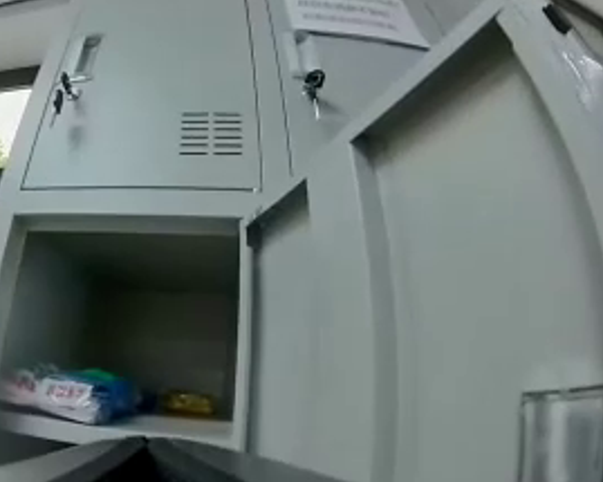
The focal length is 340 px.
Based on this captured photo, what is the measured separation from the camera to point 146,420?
0.335 metres

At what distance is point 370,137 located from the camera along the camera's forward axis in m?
0.211

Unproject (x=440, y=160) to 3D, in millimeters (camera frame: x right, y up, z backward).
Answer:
(70, 39, -178)

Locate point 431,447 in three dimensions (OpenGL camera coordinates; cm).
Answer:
(6.3, -8.7, -14.4)

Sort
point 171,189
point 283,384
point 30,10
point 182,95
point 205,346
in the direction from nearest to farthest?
point 283,384 < point 171,189 < point 182,95 < point 205,346 < point 30,10

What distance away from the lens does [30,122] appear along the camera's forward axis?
0.989ft

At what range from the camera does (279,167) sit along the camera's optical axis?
1.150 feet

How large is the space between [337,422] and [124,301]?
586 millimetres

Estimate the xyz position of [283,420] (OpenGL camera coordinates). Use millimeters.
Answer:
(-6, -122, -222)

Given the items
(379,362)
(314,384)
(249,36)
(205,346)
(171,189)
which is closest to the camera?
(379,362)

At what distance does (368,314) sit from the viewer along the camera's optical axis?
0.176m

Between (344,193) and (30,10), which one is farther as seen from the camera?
(30,10)

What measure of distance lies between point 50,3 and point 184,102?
1.355 metres

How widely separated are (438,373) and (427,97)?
13.1 centimetres

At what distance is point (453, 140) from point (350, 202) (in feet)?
0.207

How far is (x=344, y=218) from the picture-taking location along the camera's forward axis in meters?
0.206

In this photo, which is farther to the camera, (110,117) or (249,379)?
(110,117)

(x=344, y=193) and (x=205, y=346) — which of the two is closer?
(x=344, y=193)

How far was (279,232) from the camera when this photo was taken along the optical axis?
286mm

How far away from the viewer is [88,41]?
14.57 inches

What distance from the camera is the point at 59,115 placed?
0.314 meters

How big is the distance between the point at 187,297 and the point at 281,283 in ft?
1.490

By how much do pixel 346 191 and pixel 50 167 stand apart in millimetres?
299
